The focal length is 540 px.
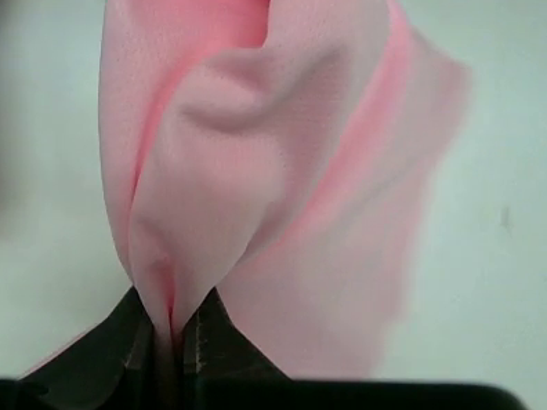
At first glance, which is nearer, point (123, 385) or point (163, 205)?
point (123, 385)

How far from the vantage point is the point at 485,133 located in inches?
12.60

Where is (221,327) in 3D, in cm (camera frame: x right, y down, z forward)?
(-1.0, 2.4, 10.3)

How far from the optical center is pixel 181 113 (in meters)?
0.123

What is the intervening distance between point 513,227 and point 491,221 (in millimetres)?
13

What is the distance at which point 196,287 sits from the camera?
11.9 centimetres

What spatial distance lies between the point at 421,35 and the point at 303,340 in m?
0.177

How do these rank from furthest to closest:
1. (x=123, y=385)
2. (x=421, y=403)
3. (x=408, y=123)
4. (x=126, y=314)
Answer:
(x=408, y=123)
(x=126, y=314)
(x=123, y=385)
(x=421, y=403)

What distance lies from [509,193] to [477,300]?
6.2 centimetres

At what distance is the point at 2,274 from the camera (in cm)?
29.7

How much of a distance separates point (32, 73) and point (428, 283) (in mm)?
256

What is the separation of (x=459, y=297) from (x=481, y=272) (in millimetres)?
19

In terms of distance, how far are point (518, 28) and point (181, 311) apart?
284 millimetres

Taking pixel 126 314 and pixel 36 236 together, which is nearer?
pixel 126 314

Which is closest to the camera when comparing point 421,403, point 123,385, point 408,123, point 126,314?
point 421,403

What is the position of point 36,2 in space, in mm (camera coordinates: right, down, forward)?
(-136, -117, 300)

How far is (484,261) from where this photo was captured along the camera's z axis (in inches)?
12.63

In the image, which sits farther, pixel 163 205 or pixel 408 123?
pixel 408 123

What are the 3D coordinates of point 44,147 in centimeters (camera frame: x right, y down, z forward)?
(-13.2, -3.4, 30.0)

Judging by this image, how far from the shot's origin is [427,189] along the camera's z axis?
30.8 cm

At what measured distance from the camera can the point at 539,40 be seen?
32.3 centimetres

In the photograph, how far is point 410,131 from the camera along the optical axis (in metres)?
0.296

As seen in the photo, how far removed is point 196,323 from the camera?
10.5cm
